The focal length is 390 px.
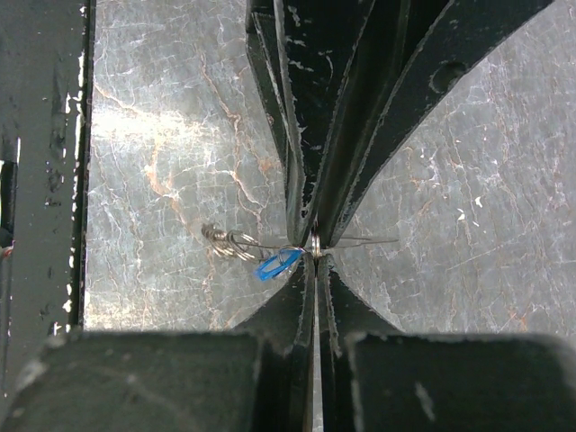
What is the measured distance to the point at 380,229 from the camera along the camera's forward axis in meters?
0.352

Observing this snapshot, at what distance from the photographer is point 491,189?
0.377m

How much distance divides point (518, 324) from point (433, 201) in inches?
6.22

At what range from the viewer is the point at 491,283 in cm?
37.2

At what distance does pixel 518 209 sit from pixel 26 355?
1.474 feet

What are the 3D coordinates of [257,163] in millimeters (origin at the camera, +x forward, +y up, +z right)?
(335, 45, -25)

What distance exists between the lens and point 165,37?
12.80 inches

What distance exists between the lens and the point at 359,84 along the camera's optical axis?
0.094 meters

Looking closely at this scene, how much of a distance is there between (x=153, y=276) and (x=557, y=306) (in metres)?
0.399

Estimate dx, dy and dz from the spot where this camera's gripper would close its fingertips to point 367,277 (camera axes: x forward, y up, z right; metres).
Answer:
(0.199, -0.039, 0.061)

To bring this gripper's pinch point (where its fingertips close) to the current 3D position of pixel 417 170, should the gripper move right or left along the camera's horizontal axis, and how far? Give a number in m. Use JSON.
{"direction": "right", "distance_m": 0.112}

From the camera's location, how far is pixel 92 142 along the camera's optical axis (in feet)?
1.025

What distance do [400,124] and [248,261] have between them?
243 mm

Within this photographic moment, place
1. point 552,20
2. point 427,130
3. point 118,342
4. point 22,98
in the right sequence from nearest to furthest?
point 118,342, point 22,98, point 427,130, point 552,20

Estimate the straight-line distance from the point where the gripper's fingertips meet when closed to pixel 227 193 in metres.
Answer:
0.193

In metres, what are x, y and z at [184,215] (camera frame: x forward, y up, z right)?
(0.322, 0.000, -0.083)

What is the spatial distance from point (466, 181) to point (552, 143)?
11.7 cm

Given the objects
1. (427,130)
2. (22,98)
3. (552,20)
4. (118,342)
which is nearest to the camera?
(118,342)

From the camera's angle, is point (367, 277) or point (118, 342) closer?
point (118, 342)

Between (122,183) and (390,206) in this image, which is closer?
(122,183)

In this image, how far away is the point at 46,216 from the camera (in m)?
0.304

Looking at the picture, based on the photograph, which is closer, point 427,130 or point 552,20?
point 427,130

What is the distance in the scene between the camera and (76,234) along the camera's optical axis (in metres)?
0.308

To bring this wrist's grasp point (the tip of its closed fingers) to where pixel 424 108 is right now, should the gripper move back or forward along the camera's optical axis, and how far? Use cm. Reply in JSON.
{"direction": "back", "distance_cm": 5.0}

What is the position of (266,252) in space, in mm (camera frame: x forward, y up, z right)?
(333, -31, -17)

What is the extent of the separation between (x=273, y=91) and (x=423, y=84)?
0.213 feet

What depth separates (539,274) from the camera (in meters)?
0.383
